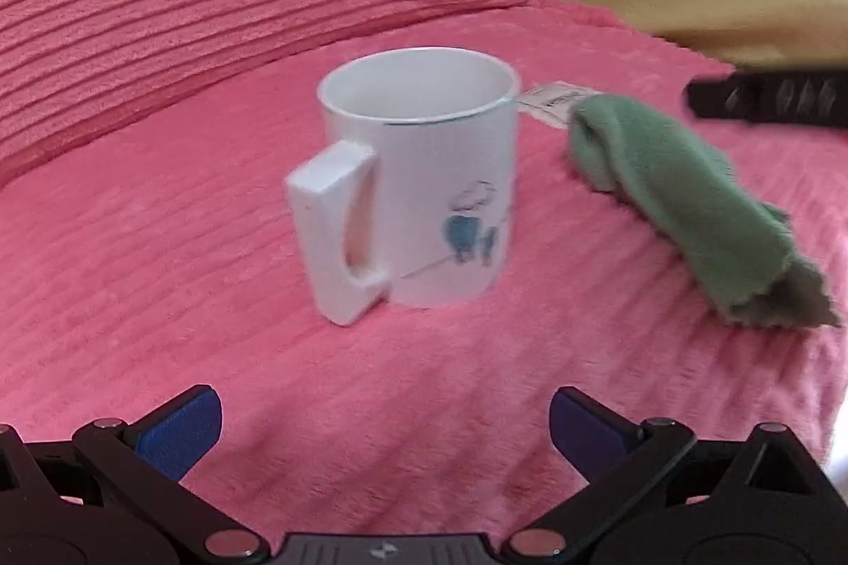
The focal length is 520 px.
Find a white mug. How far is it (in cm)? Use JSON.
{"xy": [403, 207], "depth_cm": 19.8}
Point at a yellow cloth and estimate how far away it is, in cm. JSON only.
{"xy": [735, 7], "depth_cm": 44.8}
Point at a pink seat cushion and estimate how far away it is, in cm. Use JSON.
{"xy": [133, 270], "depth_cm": 26.1}
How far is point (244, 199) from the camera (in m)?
0.302
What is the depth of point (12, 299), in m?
0.249
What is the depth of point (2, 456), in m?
0.073
